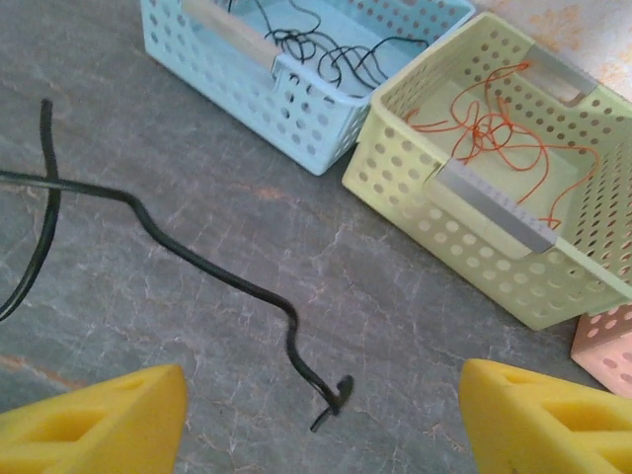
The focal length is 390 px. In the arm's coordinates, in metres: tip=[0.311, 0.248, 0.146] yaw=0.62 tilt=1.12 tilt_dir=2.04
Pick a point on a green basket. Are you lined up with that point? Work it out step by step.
Green basket: at (474, 257)
Where the gripper would land, going straight down: (244, 451)
Offset right in the image ≈ 0.146 m
Offset up in the image ≈ 0.125 m
Image right, in the arm's axes = (cos(yaw), sin(yaw)) = (cos(0.62), sin(0.62)) = (0.814, 0.581)
Image up, in the arm's axes = (-sin(yaw), cos(yaw)) = (-0.581, 0.814)
Move = offset right × image right + offset up × image up = 0.146 × (0.814, 0.581) + 0.125 × (-0.581, 0.814) = (0.046, 0.187) m
New position = tip + move = (0.311, 0.248) + (0.046, 0.187) = (0.357, 0.435) m
Length of the move = √(0.046² + 0.187²) = 0.193 m
Lined up (within 0.02 m)? 0.193 ≥ 0.02, so no
